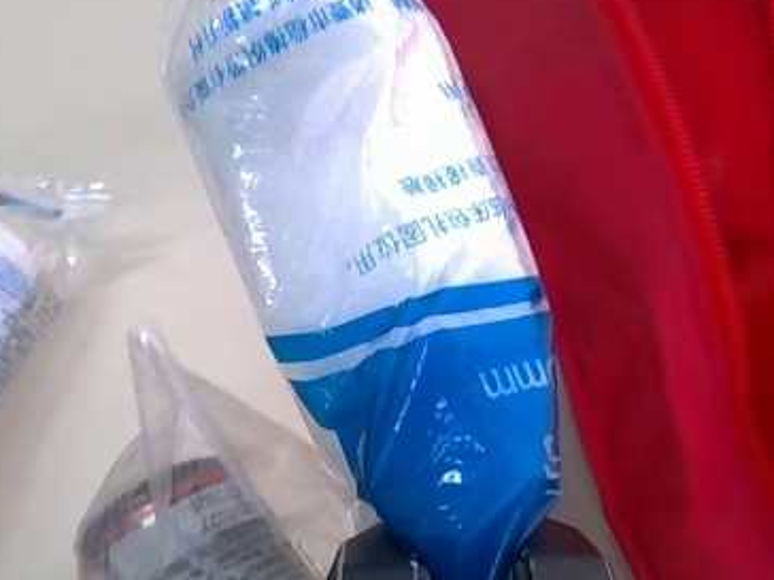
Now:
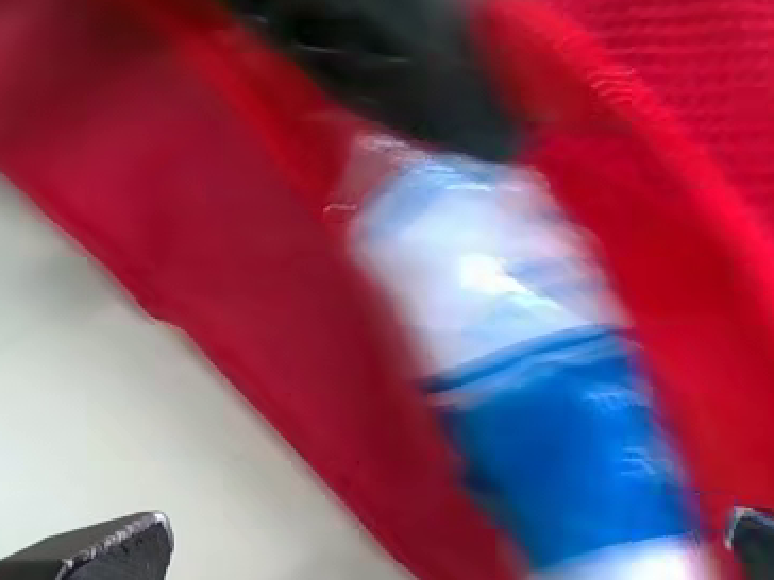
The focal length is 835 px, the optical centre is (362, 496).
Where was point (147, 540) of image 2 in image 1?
on the gripper
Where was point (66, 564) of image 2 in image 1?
on the gripper
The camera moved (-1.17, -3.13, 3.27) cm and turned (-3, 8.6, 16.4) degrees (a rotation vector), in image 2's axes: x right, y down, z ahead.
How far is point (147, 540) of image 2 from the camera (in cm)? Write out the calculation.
In image 1: it moves with the camera, so can't triangulate
Depth by eye: about 9.5 cm
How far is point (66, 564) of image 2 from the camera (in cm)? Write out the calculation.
In image 1: it moves with the camera, so can't triangulate
Depth by eye: about 7.3 cm
